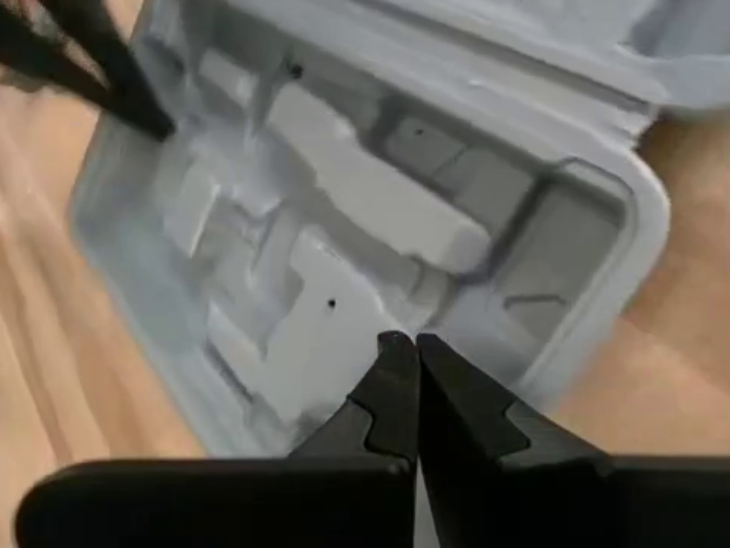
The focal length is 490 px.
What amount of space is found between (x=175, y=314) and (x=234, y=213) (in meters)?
0.048

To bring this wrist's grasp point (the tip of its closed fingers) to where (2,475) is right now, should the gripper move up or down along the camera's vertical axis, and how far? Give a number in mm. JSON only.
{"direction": "down", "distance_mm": 99}

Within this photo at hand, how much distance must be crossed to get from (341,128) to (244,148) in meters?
0.049

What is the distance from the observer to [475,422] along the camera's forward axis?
0.217 ft

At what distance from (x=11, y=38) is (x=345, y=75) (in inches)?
4.32

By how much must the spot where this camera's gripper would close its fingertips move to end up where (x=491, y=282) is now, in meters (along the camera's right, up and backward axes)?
(0.017, 0.017, -0.004)

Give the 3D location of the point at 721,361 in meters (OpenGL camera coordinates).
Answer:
(0.068, -0.017, -0.092)

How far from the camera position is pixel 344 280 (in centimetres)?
13.5

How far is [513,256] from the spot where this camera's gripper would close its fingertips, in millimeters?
31

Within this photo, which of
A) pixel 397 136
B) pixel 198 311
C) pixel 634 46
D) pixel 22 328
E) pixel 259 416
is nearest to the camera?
pixel 634 46

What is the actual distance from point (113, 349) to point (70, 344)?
43 mm

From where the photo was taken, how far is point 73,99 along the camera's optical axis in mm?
272

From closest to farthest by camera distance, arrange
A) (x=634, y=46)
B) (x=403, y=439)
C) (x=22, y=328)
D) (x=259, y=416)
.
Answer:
(x=403, y=439)
(x=634, y=46)
(x=259, y=416)
(x=22, y=328)

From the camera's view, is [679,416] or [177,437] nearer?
[679,416]

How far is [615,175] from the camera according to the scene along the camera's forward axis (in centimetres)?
9.1

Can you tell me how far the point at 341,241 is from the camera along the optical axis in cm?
13.8

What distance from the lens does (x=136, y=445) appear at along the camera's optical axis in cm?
20.8

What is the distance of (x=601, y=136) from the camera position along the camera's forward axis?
93 mm

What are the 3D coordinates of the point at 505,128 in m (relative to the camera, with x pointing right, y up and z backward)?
(0.030, 0.031, -0.105)

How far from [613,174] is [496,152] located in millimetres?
28

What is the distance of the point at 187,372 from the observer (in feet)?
0.577

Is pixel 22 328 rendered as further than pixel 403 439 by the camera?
Yes

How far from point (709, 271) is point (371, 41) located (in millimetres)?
96

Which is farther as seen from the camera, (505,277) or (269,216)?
(269,216)

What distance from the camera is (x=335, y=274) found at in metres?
0.137

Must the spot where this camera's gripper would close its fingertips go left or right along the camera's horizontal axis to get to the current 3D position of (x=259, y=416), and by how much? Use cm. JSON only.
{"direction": "left", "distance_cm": 4.5}

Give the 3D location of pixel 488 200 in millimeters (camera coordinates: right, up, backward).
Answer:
(28, 17, -113)
